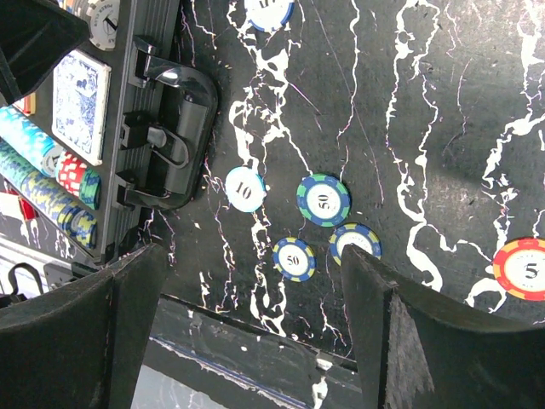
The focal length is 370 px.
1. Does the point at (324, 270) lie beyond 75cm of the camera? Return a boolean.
false
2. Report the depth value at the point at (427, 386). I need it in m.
That's 0.069m.
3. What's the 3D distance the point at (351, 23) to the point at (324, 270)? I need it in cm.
About 18.2cm apart.
